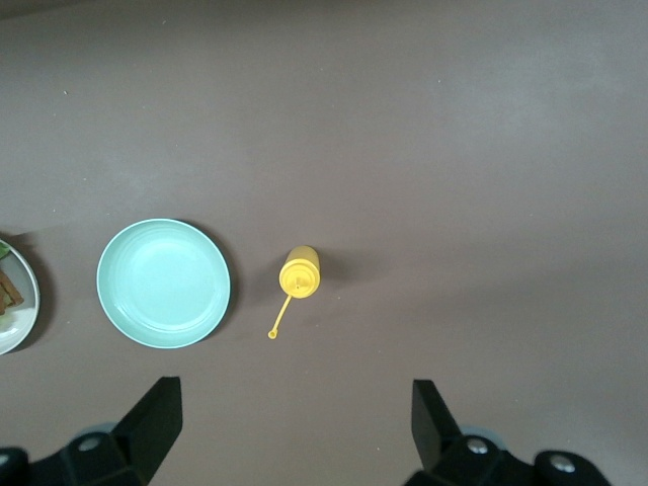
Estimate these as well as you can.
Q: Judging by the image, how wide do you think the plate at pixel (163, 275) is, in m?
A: 0.197 m
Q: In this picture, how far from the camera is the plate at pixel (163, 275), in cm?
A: 59.7 cm
